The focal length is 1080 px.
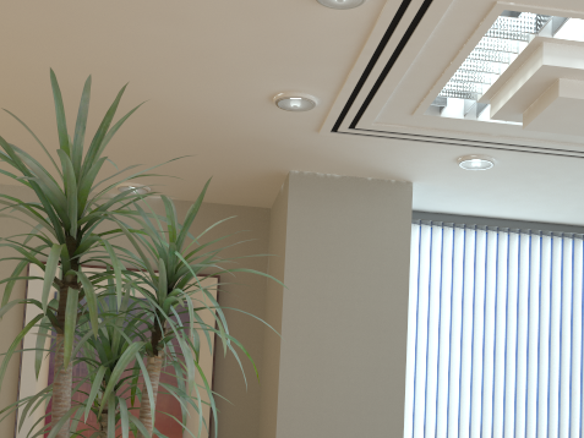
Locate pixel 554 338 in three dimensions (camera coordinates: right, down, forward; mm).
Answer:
(1870, 846, 7615)

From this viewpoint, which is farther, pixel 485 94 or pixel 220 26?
pixel 485 94

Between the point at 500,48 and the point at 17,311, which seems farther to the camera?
the point at 17,311

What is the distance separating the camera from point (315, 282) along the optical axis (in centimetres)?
668

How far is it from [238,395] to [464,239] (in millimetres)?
1969

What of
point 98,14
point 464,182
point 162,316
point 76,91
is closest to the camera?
point 162,316

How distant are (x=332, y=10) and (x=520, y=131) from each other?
5.62 feet

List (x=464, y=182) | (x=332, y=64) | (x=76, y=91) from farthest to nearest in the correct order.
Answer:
(x=464, y=182) > (x=76, y=91) > (x=332, y=64)

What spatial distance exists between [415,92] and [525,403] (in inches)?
118

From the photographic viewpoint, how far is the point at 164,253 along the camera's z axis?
271 cm

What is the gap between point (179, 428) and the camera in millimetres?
7218

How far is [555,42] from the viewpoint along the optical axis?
4.81 m

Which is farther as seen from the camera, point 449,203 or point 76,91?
point 449,203

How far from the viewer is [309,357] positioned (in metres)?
6.56

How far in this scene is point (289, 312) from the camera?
6616 mm

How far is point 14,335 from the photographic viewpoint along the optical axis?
725cm

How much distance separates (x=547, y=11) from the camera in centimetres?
451

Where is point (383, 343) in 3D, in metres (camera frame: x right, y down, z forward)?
(0.57, 0.77, 6.65)

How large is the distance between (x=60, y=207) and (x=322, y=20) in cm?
232

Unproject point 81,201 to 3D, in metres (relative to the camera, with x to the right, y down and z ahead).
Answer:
(-0.52, -0.04, 2.73)

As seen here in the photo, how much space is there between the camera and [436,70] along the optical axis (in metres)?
5.18

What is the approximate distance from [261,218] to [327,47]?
2.83 meters

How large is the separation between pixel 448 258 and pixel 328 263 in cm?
128
